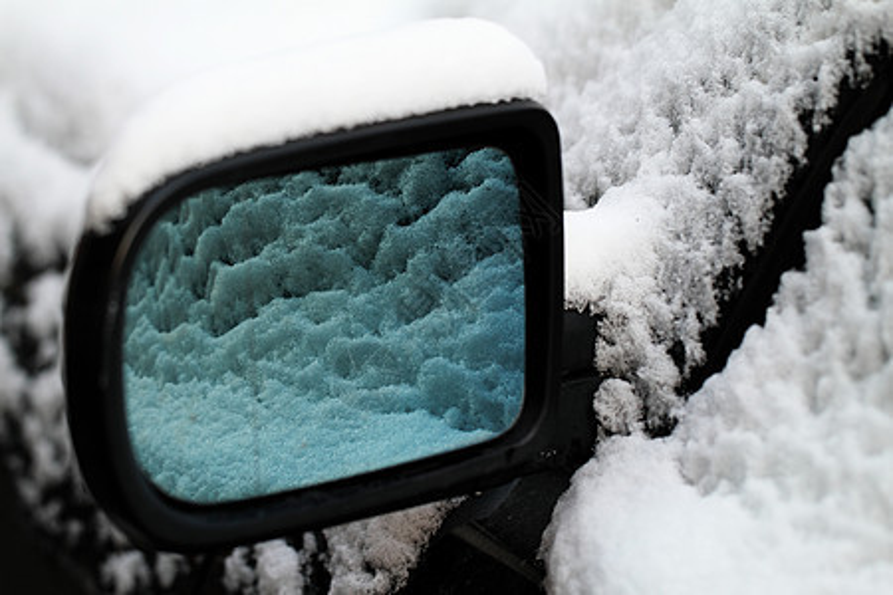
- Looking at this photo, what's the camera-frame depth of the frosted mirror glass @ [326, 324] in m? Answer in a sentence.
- It's about 0.644 m away.
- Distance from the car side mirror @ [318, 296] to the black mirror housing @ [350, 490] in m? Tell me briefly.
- About 0.081 m, straight-line.
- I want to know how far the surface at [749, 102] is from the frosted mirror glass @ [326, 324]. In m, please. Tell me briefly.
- 0.209 m
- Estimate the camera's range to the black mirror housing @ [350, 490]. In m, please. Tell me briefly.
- Approximately 0.621 m.
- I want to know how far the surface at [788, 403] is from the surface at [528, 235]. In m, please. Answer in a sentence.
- I get 0.125 m.
